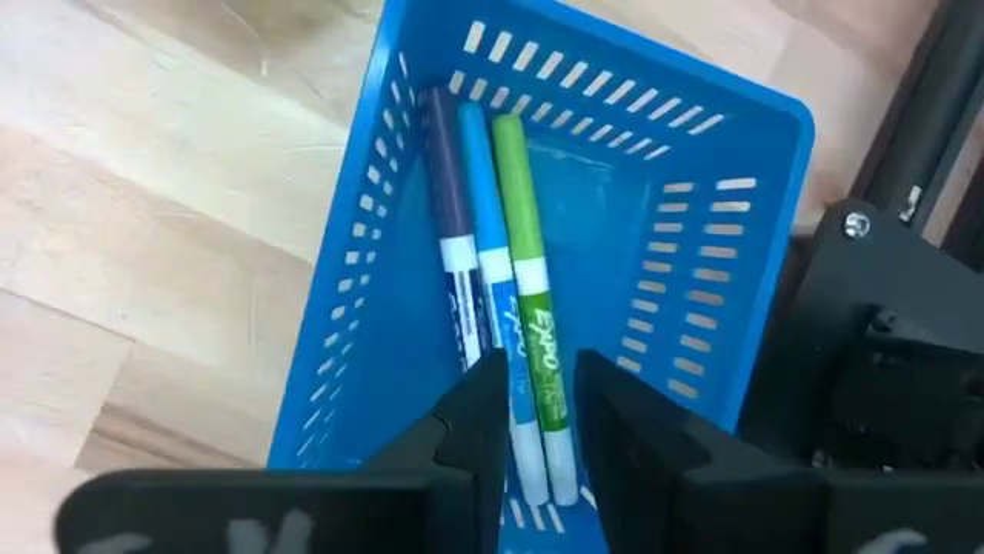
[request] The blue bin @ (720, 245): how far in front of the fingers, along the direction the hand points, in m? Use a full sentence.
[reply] The forward offset of the blue bin @ (720, 245) from the gripper's fingertips along the tool axis is 0.047 meters.
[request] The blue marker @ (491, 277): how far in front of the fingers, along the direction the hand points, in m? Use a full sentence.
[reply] The forward offset of the blue marker @ (491, 277) from the gripper's fingertips along the tool axis is 0.054 meters.
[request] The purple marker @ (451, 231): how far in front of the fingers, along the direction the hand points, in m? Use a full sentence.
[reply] The forward offset of the purple marker @ (451, 231) from the gripper's fingertips along the tool axis is 0.054 meters.
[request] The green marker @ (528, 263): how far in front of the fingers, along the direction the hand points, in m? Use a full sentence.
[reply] The forward offset of the green marker @ (528, 263) from the gripper's fingertips along the tool axis is 0.058 meters.
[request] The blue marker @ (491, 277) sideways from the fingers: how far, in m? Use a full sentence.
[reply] The arm's lateral step to align the jaws with the blue marker @ (491, 277) is 0.011 meters left.
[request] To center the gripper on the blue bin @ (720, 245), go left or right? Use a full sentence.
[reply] Compared with the jaws, the blue bin @ (720, 245) is off to the right.
